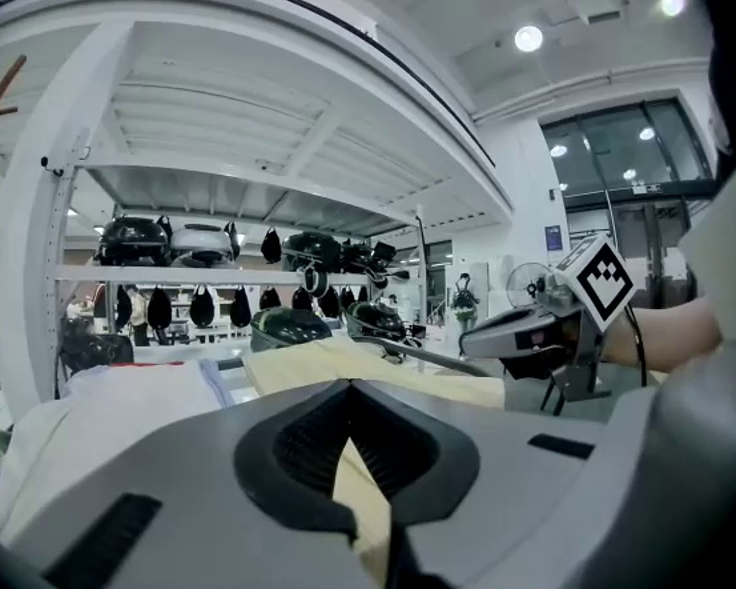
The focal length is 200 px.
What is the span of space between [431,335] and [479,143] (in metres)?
4.14

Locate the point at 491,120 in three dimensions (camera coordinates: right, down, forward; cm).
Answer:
(284.3, -370.3, 320.5)

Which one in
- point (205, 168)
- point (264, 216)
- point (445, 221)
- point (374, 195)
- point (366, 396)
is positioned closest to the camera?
point (366, 396)

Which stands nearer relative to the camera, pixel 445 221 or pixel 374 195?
pixel 374 195

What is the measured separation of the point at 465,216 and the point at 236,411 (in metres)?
4.88

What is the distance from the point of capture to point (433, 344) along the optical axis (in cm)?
435.2

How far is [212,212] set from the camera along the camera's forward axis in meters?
0.96

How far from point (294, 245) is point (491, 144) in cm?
496.7

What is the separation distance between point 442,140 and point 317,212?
1.44 metres

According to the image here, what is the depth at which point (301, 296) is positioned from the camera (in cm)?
146.5

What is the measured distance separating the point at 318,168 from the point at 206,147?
1.34 m

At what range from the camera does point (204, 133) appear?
121.1 cm

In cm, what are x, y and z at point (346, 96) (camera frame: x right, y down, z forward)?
(-10.5, -131.5, 98.5)

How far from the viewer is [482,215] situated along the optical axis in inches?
150.73

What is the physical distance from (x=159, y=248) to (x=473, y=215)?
4838 mm

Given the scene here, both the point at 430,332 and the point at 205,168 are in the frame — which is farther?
the point at 430,332

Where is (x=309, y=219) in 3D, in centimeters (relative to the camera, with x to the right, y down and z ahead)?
(-40.5, -52.8, 130.7)

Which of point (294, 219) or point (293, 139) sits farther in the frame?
point (293, 139)

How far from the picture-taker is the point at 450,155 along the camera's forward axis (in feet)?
5.44

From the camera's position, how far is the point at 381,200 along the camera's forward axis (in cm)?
329.5

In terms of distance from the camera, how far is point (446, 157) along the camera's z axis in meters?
1.71

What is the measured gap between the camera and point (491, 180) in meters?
2.52

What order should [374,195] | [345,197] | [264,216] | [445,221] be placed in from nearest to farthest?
[345,197] → [264,216] → [374,195] → [445,221]
